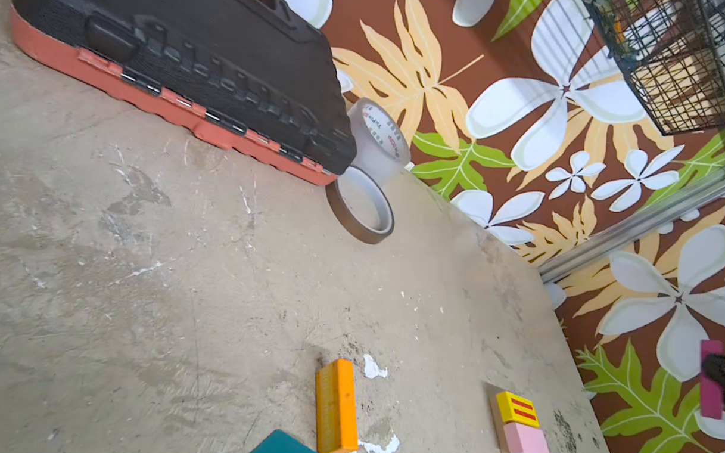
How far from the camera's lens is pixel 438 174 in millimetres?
691

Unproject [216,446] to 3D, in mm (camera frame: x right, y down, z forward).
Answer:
(-85, 119, 217)

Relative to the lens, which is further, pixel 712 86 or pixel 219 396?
pixel 712 86

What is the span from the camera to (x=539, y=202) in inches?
30.20

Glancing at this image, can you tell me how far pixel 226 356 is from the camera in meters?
0.251

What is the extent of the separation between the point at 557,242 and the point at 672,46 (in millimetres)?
401

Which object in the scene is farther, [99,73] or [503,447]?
[503,447]

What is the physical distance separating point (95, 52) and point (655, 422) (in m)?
0.894

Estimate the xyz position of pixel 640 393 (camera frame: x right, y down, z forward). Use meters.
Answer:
(0.498, 0.282, 0.709)

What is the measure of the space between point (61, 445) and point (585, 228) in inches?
35.14

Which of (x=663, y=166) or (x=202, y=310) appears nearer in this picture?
(x=202, y=310)

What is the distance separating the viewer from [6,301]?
0.610 feet

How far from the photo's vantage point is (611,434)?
2.334ft

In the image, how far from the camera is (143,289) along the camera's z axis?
0.237 m

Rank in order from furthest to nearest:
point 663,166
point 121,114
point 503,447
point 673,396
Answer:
point 663,166 > point 673,396 > point 503,447 > point 121,114

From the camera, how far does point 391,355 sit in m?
0.371

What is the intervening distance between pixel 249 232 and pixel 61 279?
0.137 metres

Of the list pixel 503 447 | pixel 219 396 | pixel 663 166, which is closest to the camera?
pixel 219 396

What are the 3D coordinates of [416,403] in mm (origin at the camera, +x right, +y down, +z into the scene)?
(49, 155, 360)

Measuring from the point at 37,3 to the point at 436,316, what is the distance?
420 millimetres

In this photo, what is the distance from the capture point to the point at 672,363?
695mm

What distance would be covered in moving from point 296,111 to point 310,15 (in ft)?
0.644

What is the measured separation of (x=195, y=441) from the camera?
211mm
